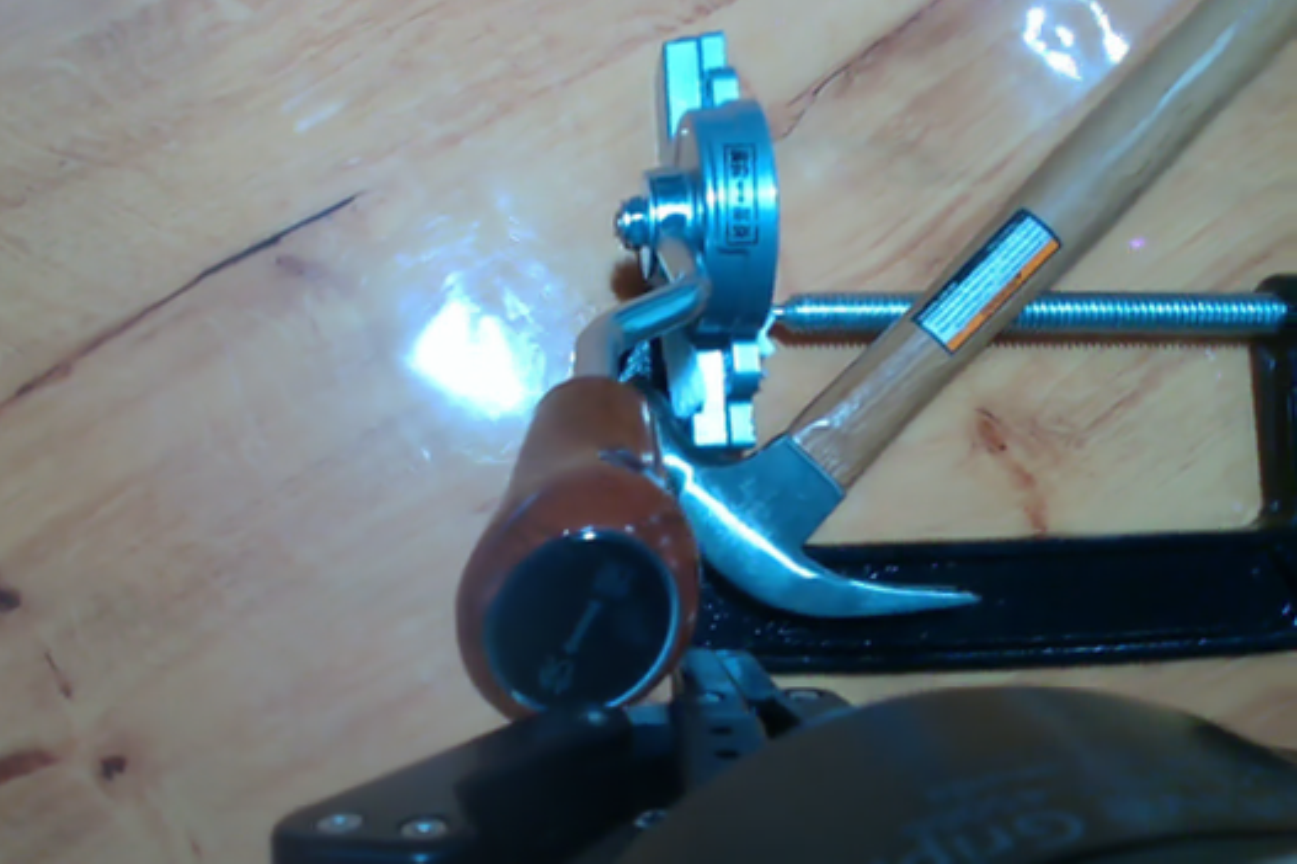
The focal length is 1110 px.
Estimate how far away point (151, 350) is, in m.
0.419
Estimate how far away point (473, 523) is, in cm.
41.3
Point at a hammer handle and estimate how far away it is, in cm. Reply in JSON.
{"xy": [1180, 87], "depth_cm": 38.6}
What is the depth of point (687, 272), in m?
0.326
